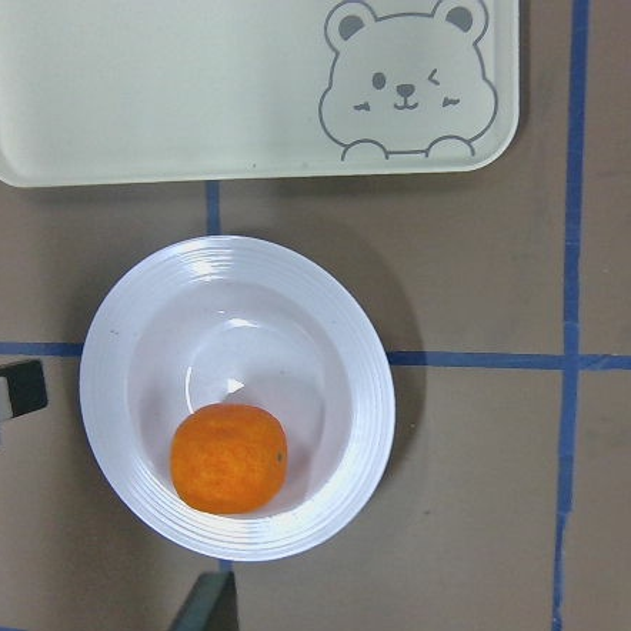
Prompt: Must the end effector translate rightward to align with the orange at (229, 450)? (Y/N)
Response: N

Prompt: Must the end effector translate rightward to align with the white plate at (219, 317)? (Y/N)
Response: N

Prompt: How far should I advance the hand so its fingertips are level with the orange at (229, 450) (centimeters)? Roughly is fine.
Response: Estimated 25 cm.

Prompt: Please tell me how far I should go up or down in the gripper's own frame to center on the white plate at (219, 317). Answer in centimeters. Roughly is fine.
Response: It's 5 cm up.

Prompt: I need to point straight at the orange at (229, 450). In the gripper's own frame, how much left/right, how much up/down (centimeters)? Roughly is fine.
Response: Move 11 cm left and 3 cm down.

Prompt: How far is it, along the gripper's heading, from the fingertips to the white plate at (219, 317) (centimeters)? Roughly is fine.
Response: That'd be 31 cm.

